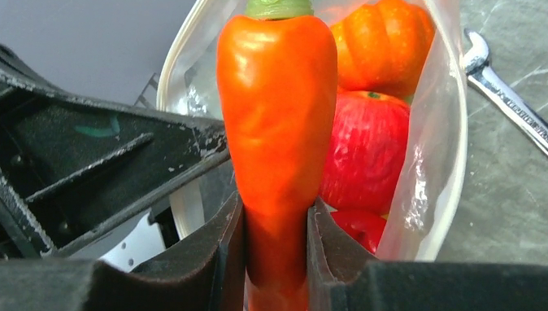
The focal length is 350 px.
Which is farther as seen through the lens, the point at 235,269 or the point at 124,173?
the point at 124,173

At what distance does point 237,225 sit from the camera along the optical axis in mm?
107

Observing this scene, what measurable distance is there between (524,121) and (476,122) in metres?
0.037

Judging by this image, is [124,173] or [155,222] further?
[155,222]

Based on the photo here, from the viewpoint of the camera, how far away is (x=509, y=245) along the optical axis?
278mm

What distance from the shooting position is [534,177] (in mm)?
278

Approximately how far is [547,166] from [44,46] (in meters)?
0.529

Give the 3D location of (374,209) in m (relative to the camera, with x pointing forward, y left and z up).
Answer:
(0.202, -0.058, -0.031)

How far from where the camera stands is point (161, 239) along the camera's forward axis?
27.6cm

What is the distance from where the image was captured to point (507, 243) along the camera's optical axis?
0.279 metres

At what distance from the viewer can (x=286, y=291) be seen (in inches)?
5.28

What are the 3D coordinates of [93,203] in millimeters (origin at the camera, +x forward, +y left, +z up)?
(143, 71, -19)

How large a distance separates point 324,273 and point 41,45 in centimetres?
47.0

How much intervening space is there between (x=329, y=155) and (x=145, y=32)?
1.286 feet

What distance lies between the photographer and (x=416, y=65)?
0.713 ft

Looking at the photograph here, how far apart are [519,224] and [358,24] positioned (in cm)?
21.2

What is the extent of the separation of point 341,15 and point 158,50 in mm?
269

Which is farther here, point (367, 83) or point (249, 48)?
point (367, 83)

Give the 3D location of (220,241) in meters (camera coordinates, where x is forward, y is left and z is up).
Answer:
(0.092, 0.014, -0.022)

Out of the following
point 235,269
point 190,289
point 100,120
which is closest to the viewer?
point 190,289

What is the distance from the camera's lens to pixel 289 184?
115 mm

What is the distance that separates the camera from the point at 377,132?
0.655 ft

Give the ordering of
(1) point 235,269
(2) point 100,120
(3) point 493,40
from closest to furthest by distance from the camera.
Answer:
(1) point 235,269, (2) point 100,120, (3) point 493,40
